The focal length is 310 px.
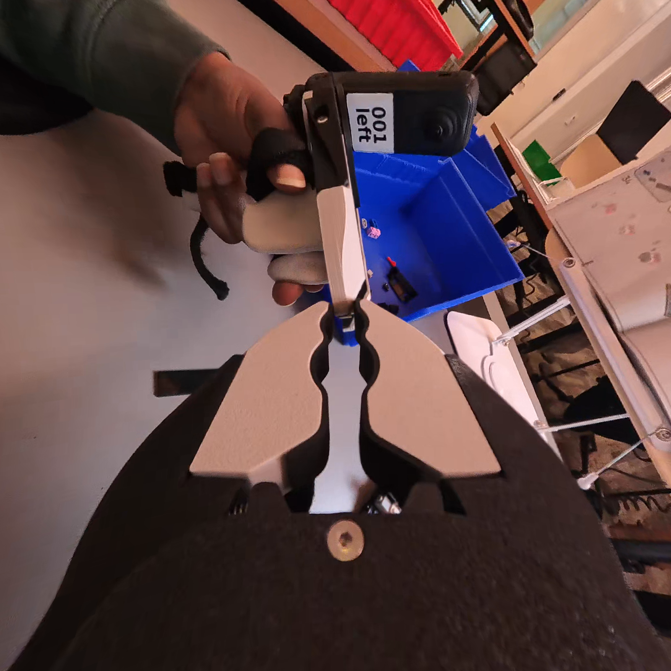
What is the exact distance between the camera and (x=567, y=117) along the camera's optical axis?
12.863ft

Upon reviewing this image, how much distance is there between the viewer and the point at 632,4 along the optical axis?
3.310m

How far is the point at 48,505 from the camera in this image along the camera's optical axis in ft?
0.502

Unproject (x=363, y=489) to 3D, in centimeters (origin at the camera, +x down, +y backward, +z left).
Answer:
(12.4, -25.4, -2.3)

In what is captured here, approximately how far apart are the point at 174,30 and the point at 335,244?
0.182 meters

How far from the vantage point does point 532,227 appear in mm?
1644

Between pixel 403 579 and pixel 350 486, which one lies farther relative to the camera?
pixel 350 486

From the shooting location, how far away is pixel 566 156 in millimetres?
4219

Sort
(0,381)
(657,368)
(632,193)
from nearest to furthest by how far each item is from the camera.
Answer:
(0,381) < (657,368) < (632,193)

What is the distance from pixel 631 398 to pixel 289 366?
36.8 centimetres

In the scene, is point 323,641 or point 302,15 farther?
point 302,15

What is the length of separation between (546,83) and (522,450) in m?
5.913

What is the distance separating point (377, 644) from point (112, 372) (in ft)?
0.662

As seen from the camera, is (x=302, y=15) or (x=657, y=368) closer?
(x=657, y=368)

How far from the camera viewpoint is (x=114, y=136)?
252 millimetres

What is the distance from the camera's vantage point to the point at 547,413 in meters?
2.009

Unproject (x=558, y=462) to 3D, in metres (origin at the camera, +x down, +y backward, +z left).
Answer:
(0.027, -0.065, -0.047)

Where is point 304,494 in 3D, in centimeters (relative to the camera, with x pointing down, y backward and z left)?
(11.2, -22.4, 2.2)

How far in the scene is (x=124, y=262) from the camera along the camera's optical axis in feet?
0.713

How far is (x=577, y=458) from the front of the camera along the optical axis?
205.8cm

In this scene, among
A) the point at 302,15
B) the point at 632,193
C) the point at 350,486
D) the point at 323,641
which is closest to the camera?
the point at 323,641

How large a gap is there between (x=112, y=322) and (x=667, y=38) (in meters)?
5.903

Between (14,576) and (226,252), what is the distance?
0.730 feet
